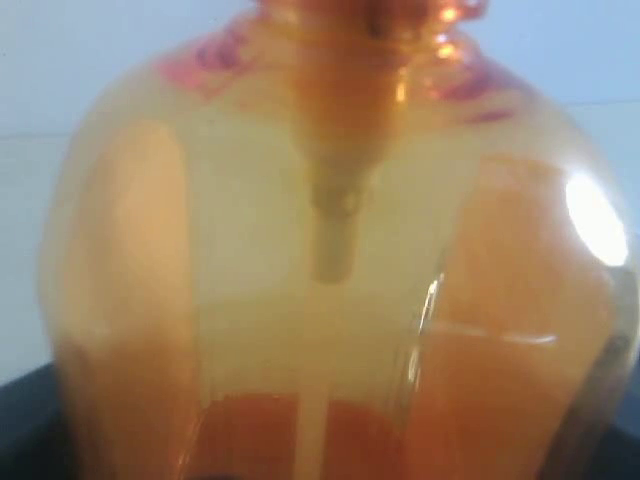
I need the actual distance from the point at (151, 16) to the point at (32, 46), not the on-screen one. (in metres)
0.109m.
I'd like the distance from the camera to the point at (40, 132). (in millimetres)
495mm.
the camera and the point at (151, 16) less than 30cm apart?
No.
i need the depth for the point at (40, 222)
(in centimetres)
37.5cm.
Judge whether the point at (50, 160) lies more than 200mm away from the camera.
Yes.
